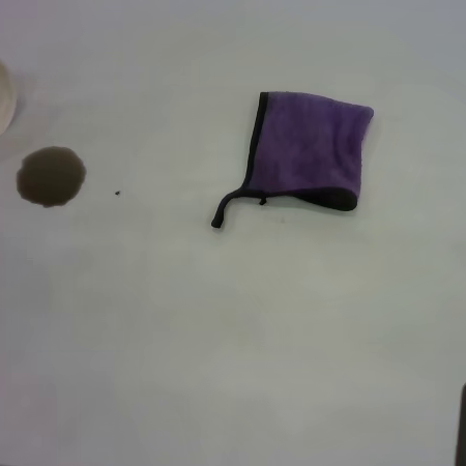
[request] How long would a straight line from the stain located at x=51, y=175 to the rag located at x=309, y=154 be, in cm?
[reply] 23.4
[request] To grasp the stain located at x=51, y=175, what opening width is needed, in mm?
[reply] 60
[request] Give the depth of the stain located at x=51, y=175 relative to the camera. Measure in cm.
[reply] 57.3
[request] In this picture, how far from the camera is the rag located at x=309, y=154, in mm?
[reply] 577
